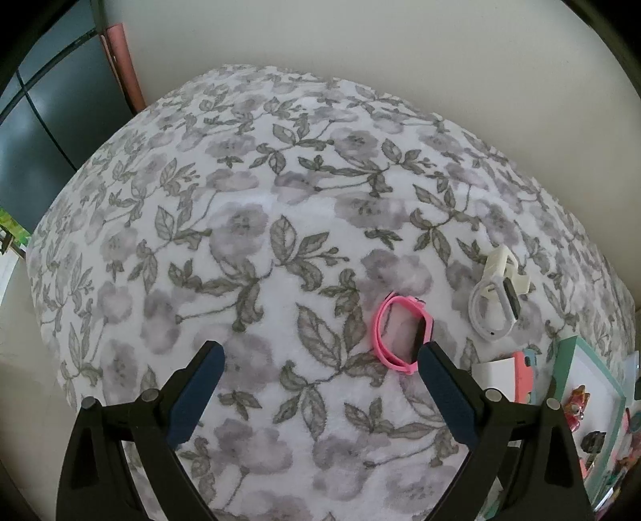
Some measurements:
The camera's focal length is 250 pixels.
Point (390, 95) sits 36 centimeters from the camera.
Out of point (400, 443) and point (117, 214), the one further from the camera is point (117, 214).
The estimated distance from point (390, 95) to point (265, 101) is 23 centimeters.
Point (265, 101) has a depth from the camera of 34 centimeters.
Point (421, 450) appears at a camera distance of 16 centimeters.
From the viewpoint of this photo, point (251, 88) is 37 centimeters away.
The estimated depth of point (247, 247) from the camera is 23 centimeters.
